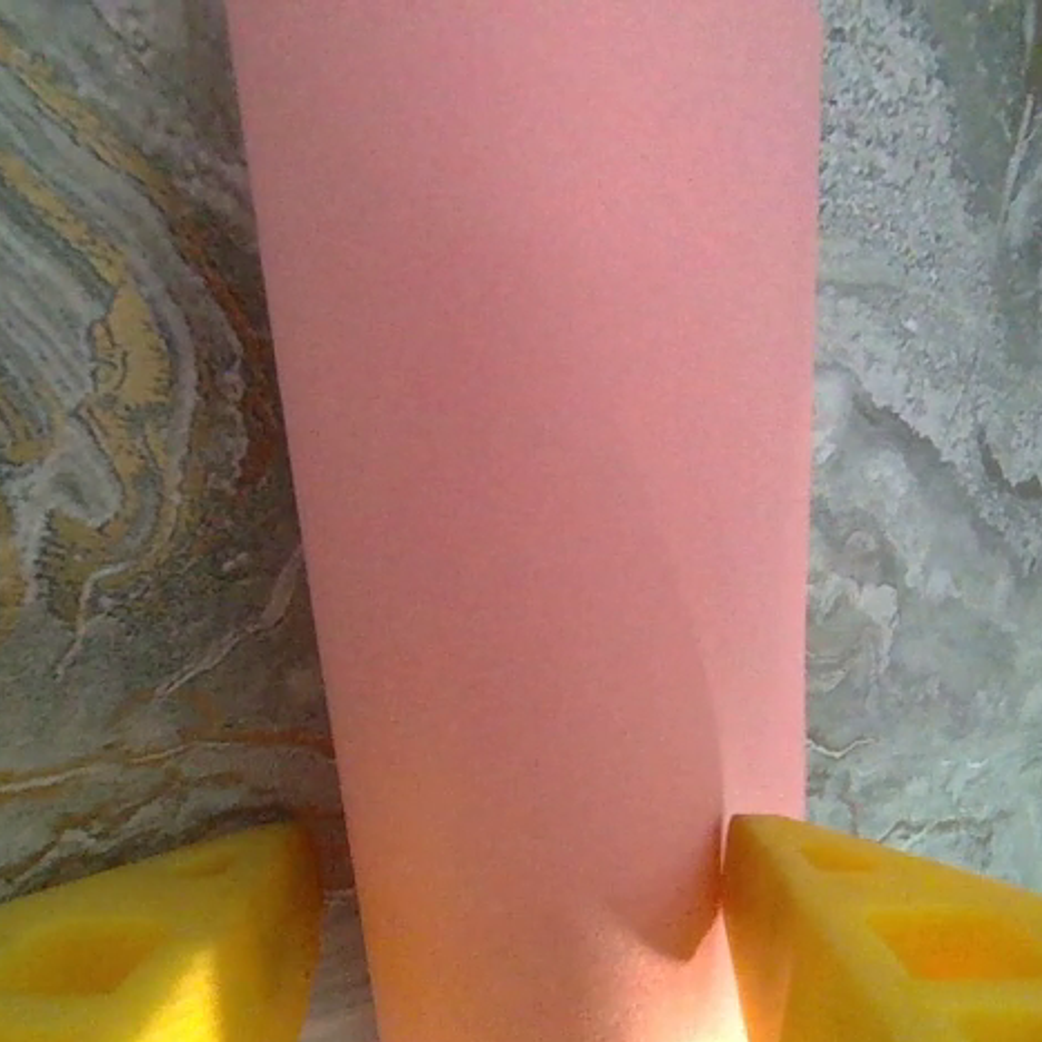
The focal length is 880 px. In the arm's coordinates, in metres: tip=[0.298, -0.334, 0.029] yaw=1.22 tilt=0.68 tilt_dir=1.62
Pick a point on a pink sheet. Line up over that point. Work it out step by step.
Pink sheet: at (536, 210)
Where the gripper would land: (511, 866)
Gap right in the image ~ -0.006 m (measured parallel to the ground, though from here the point appears right of the landing spot)
Gap up in the image ~ 0.064 m
Image right, in the arm's axes = (cos(yaw), sin(yaw)) = (cos(1.22), sin(1.22)) = (0.344, 0.939)
Image up, in the arm's axes = (-sin(yaw), cos(yaw)) = (-0.939, 0.344)
Move = gap right * image right + gap up * image up = -0.006 * (0.344, 0.939) + 0.064 * (-0.939, 0.344) = (-0.062, 0.016) m
Goal = tip + move = (0.298, -0.334) + (-0.062, 0.016) = (0.236, -0.318) m
Length of the move = sqrt((-0.062)**2 + 0.016**2) = 0.064 m
Lined up to begin with (within 0.02 m)? 0.064 >= 0.02, so no
